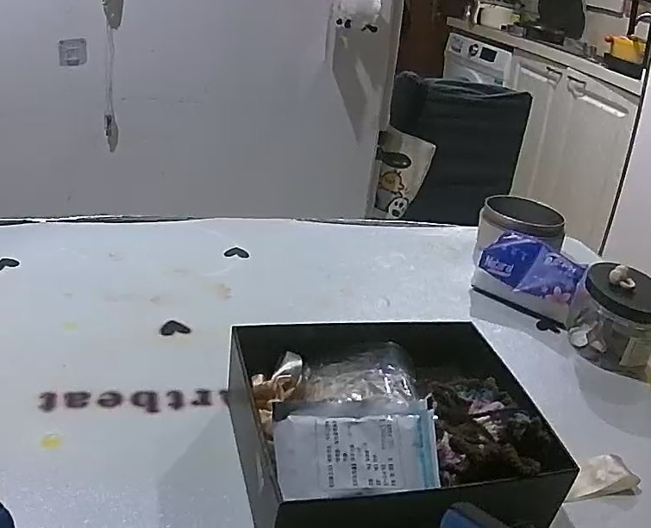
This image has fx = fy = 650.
Question: Quick one: depth of the pale table at (73, 435)?
Answer: about 0.4 m

Question: What is the distance between the camera and point (30, 74)?
Answer: about 1.2 m

Question: Compare point (223, 119) with point (510, 18): which one is closer to the camera?
Answer: point (223, 119)

Question: Give me the depth of point (466, 92).
Answer: about 1.5 m

Question: What depth does the camera see point (425, 114) at?
Answer: about 1.5 m

Question: depth of point (114, 89)
Answer: about 1.3 m

Question: Please give distance of the pale table at (73, 435) from point (510, 18).
Answer: about 3.1 m

Question: Check: point (466, 290) nearer than 1.7 m to camera?
Answer: yes

